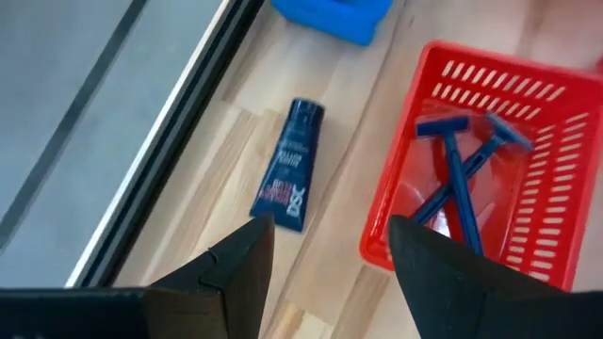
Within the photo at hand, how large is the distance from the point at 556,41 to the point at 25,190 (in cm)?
156.8

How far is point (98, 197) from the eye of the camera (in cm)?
109.7

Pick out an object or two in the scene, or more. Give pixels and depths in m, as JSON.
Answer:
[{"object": "navy tube", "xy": [289, 167], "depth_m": 0.241}, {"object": "pale wooden worktop", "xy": [217, 188], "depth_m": 0.268}]

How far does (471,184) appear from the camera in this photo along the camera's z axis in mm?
237

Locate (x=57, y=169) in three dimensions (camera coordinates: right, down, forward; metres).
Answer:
(-0.934, -0.009, 1.146)

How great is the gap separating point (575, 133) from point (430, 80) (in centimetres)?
9.8

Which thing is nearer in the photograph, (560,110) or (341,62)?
(560,110)

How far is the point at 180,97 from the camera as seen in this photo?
0.281 metres

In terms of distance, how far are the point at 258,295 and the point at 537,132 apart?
0.250 m

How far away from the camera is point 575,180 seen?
0.183 meters

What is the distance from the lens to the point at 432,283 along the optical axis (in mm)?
77

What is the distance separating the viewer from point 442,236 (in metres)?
0.084

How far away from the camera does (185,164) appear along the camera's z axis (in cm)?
27.8

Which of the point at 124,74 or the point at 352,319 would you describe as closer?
the point at 352,319

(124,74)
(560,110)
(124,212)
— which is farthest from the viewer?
(124,74)

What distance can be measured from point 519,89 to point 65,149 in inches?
56.28

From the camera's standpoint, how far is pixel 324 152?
0.859 ft

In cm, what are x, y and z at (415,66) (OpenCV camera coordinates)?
(9.8, -9.4, 26.9)
